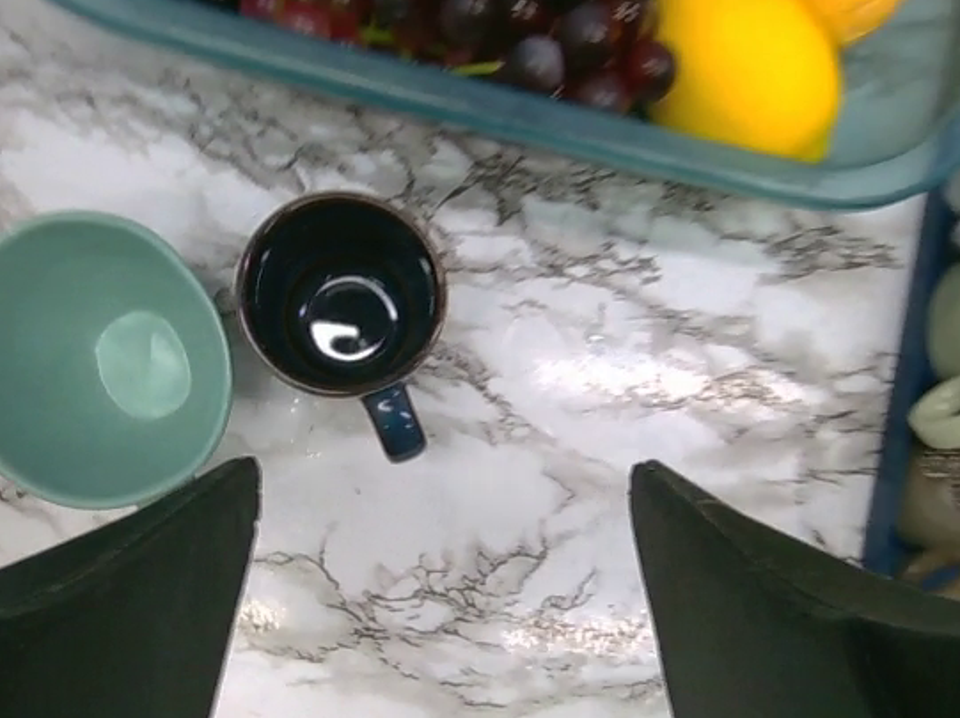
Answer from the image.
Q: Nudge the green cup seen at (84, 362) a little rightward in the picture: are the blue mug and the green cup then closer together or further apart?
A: Closer together.
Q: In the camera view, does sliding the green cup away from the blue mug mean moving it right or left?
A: Left.
